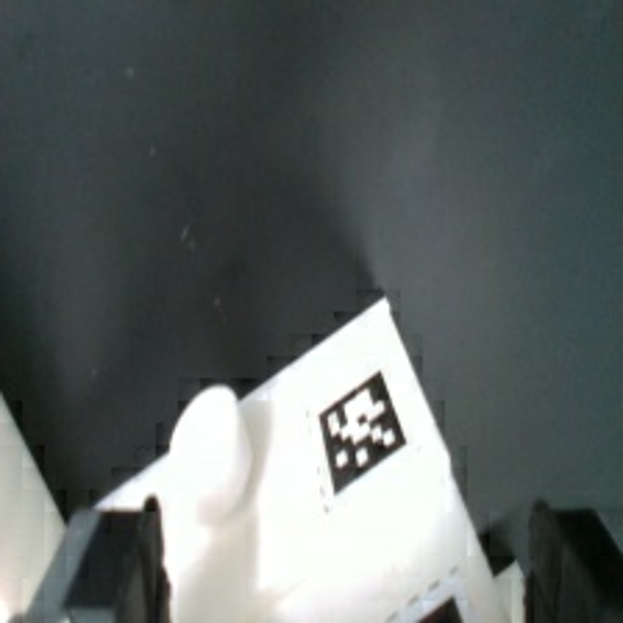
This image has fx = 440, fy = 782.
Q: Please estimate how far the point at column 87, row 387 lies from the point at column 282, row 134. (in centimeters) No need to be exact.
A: My estimate is 7 cm.
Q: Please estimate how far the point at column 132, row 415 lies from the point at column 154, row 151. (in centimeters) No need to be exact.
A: My estimate is 5 cm.
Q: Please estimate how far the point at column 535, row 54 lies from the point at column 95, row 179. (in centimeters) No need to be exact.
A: My estimate is 13 cm.
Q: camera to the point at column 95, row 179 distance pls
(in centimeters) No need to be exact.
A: I'd estimate 12 cm.
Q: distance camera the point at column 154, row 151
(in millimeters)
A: About 121 mm from the camera.
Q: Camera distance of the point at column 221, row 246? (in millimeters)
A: That's 132 mm.
